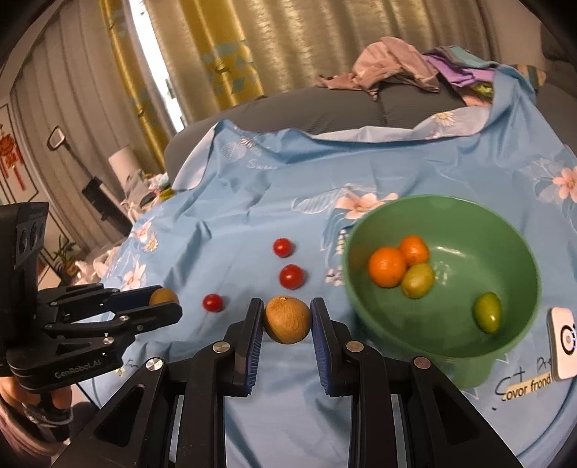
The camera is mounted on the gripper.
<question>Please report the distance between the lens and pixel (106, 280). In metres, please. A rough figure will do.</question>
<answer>0.42 m</answer>
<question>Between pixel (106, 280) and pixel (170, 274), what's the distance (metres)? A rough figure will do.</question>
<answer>0.28 m</answer>
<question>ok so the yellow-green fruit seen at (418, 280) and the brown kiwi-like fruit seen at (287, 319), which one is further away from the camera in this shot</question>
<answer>the yellow-green fruit</answer>
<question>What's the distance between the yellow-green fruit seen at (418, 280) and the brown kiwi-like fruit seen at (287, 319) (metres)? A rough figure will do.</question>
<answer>0.17 m</answer>
